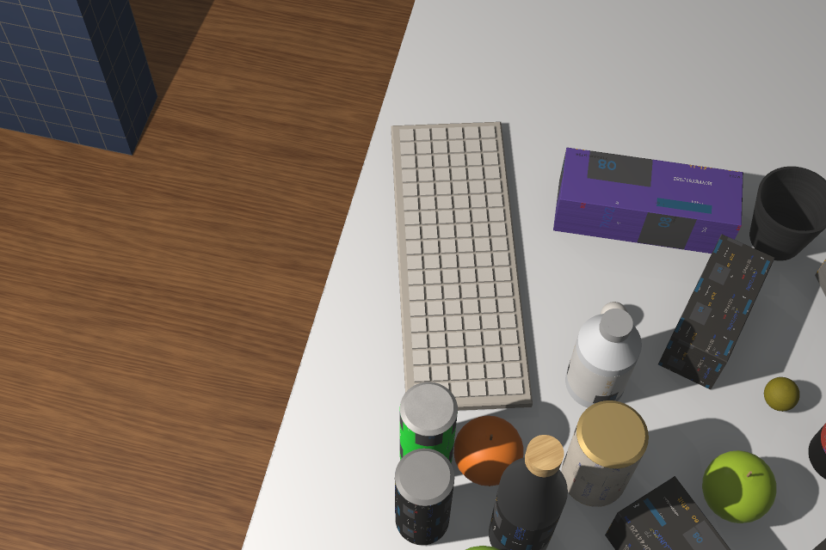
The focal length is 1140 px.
Estimate how far from the lens the can located at (423,496) is. Use centimeters.
100.0 centimetres
Need the camera-distance difference: the box located at (647,200) minus the bottle located at (530,498). Use centimeters.
26.6 centimetres
The spot at (537,508) is less than 200 centimetres from camera, true?
yes
